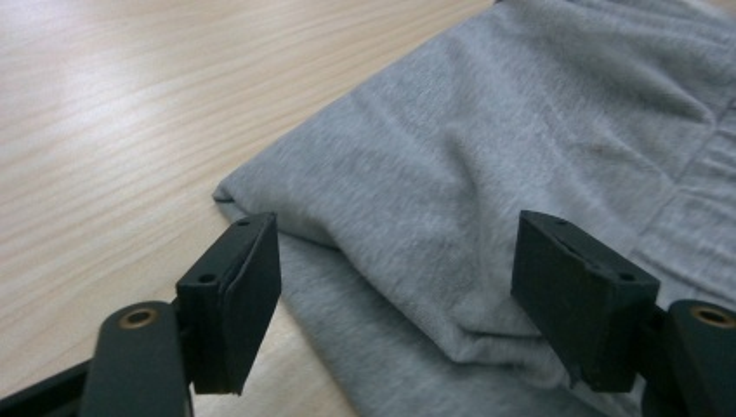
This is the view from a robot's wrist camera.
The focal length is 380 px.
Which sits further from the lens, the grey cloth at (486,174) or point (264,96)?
point (264,96)
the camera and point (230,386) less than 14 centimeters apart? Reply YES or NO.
YES
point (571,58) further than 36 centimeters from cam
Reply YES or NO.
NO
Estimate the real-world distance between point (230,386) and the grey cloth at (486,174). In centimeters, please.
12.5 centimeters
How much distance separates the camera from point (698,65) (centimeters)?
19.5 centimeters
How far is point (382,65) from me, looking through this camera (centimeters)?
24.0 centimeters
